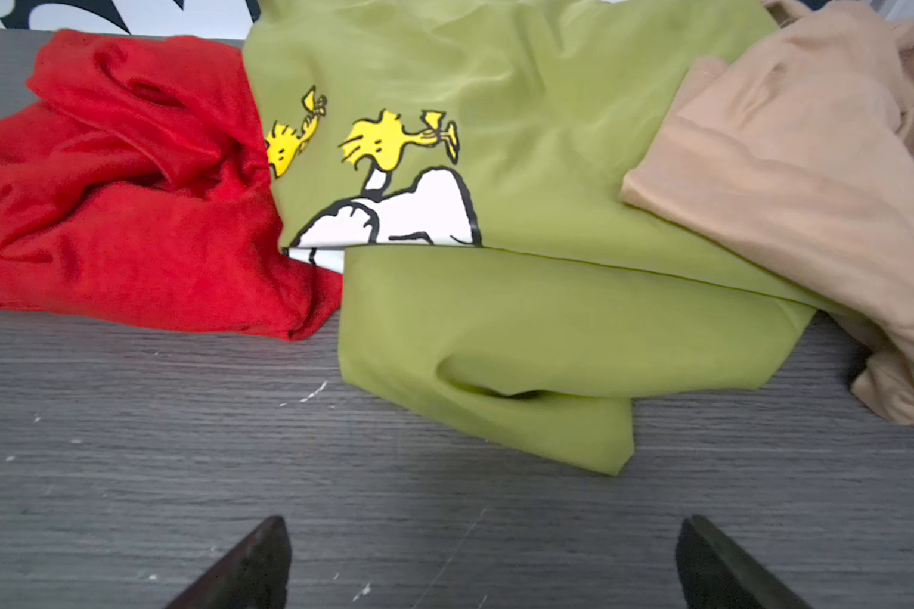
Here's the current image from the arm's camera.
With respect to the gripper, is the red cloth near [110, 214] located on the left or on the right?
Left
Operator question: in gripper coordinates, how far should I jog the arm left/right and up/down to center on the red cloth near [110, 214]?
5.8 inches left, 1.9 inches up
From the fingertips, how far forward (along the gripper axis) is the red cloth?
~3.8 inches
